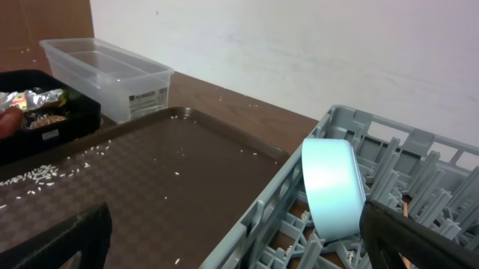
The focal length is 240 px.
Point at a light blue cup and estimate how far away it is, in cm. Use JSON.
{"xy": [333, 184], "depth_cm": 22.8}
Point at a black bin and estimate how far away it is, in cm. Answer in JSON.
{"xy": [31, 141], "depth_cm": 35.3}
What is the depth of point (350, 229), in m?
0.231
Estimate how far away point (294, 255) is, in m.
0.267
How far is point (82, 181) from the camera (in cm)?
32.8
